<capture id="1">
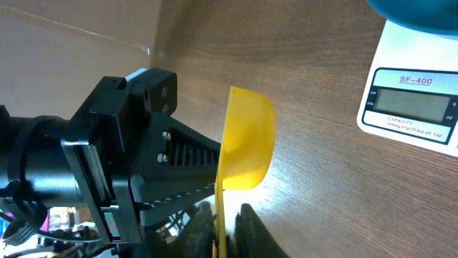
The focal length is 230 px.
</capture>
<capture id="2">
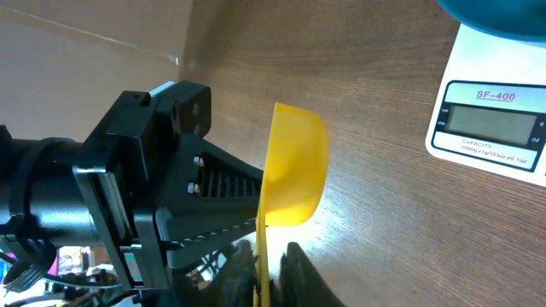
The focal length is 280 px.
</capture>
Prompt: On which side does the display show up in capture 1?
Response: Right

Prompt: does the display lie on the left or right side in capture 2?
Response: Right

